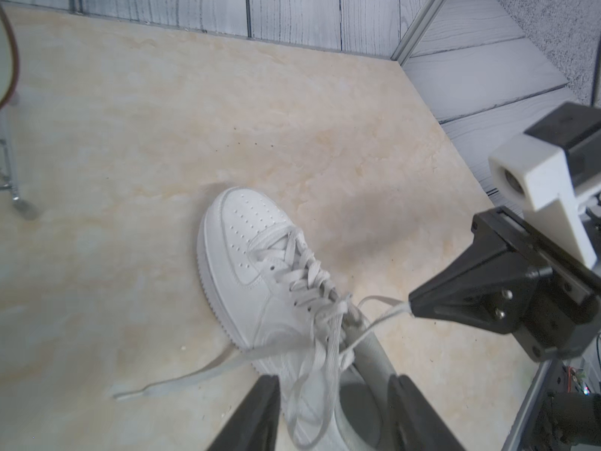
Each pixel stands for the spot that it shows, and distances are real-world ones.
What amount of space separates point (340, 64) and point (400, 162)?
0.242m

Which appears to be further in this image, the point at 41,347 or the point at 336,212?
the point at 336,212

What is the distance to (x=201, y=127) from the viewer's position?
0.337m

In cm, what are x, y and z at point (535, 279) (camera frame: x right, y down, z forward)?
(14.8, 3.1, 14.2)

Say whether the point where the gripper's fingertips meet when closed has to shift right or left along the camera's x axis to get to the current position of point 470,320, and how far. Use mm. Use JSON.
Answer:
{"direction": "right", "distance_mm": 119}

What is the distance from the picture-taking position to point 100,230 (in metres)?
0.246

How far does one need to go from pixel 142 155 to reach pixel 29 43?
15.3cm

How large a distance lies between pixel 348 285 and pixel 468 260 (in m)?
0.163

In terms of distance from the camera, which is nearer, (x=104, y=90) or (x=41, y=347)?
(x=41, y=347)

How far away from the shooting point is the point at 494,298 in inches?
6.58

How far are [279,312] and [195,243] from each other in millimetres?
122

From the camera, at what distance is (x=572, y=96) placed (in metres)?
0.463

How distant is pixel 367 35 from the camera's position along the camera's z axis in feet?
1.958

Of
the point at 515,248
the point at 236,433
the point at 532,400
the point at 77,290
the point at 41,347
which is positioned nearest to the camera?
the point at 236,433

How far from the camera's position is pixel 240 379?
0.757ft

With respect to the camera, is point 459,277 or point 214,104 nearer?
point 459,277

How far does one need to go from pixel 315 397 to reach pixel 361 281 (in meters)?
0.177

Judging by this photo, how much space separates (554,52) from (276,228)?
67.9 cm

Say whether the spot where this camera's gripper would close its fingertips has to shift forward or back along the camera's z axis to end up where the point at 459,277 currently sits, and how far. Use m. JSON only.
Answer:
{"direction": "forward", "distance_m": 0.075}

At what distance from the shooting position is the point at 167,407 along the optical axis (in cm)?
20.6

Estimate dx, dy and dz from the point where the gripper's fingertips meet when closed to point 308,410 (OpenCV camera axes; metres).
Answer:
(-0.004, 0.066, 0.079)

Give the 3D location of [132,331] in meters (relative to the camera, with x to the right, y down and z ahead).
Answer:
(-0.138, 0.083, 0.221)

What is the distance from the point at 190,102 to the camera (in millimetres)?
347

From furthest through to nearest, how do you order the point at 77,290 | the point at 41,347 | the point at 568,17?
1. the point at 568,17
2. the point at 77,290
3. the point at 41,347

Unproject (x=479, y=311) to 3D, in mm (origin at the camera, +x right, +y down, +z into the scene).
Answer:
(138, 61, 177)

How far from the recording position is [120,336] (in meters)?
0.217

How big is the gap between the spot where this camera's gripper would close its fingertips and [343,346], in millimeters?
86
